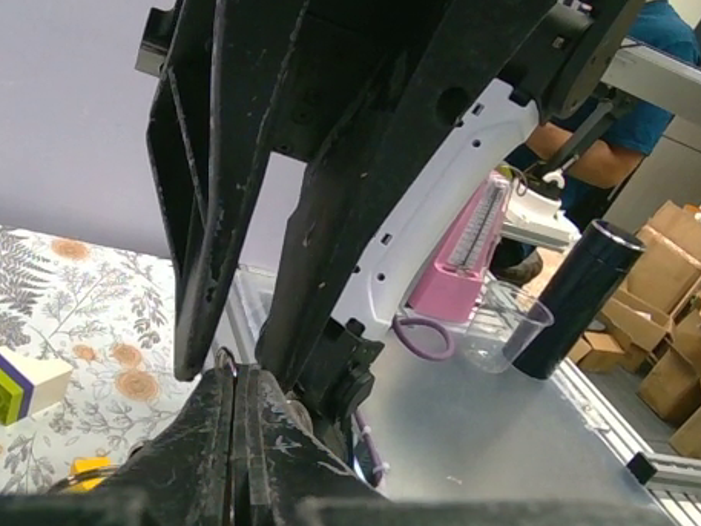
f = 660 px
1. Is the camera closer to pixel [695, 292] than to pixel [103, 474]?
No.
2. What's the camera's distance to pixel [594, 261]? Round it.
Close to 33 inches.
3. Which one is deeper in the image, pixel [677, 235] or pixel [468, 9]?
That would be pixel [677, 235].
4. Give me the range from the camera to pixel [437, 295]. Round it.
Estimated at 36 inches.
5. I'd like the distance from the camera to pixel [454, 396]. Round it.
Estimated at 31 inches.
